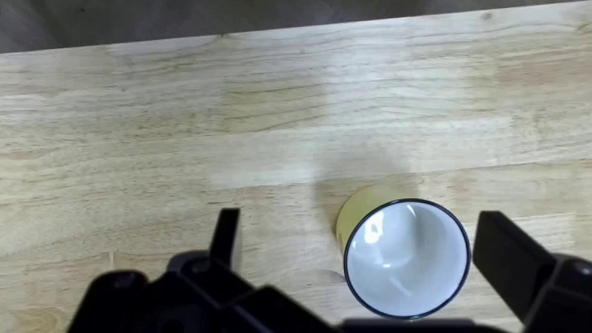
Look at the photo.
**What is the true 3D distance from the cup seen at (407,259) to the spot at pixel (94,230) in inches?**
11.6 inches.

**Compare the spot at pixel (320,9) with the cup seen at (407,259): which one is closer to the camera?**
The cup seen at (407,259).

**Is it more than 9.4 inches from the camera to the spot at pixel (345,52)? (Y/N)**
Y.

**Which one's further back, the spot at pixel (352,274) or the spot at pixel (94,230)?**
The spot at pixel (94,230).

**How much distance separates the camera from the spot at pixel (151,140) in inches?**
15.4 inches.

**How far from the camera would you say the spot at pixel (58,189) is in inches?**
15.5 inches.

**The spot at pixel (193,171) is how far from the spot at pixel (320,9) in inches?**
30.0 inches.

